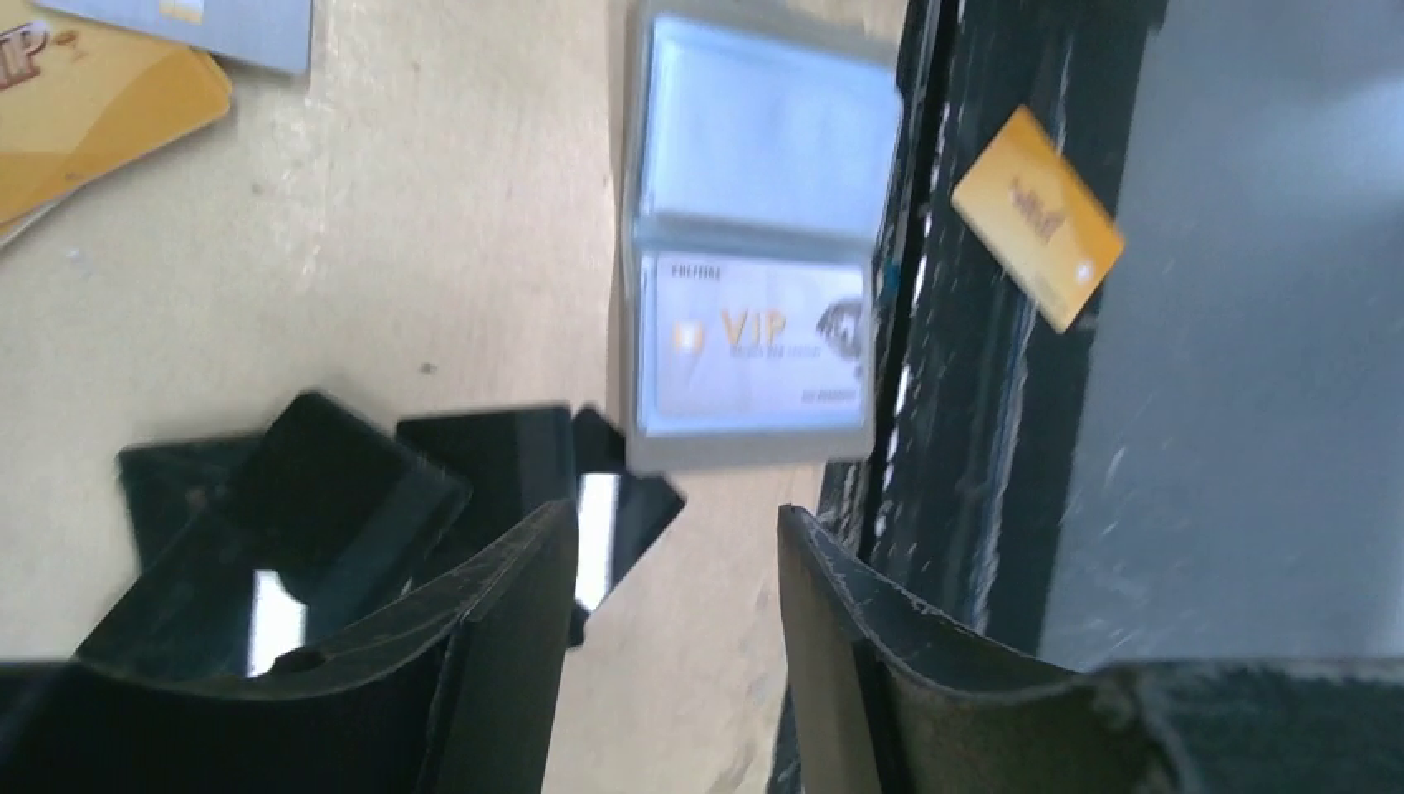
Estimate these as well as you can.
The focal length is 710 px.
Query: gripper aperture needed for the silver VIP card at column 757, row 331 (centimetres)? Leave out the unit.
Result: 6.2
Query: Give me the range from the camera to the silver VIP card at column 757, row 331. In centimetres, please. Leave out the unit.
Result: 26.4
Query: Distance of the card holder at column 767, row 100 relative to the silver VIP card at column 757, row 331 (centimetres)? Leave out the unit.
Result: 8.0
